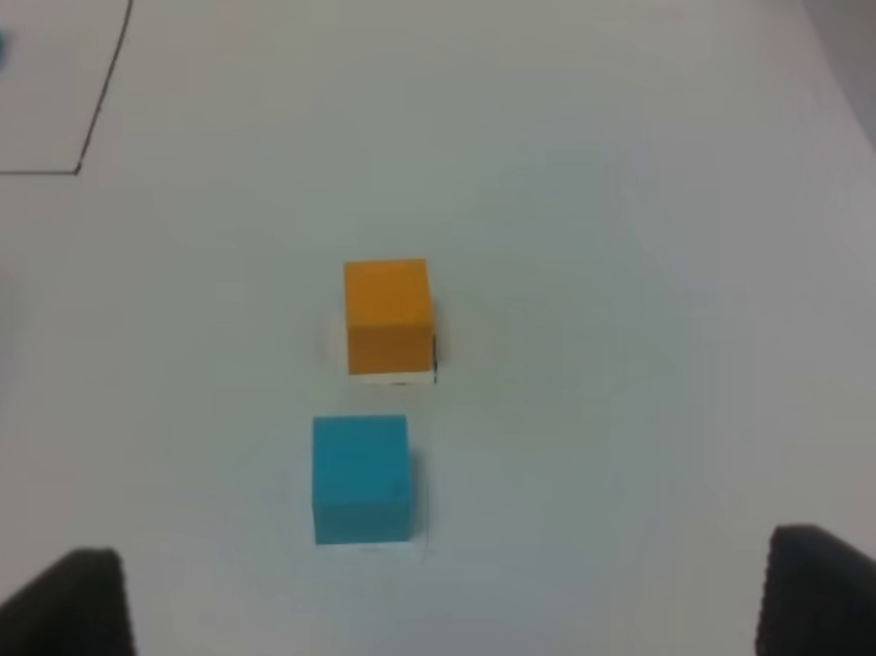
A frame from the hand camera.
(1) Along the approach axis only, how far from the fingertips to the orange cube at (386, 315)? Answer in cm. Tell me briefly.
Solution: About 28.9 cm.
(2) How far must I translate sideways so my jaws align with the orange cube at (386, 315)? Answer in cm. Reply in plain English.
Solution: 0.4 cm left to line up with the orange cube at (386, 315).
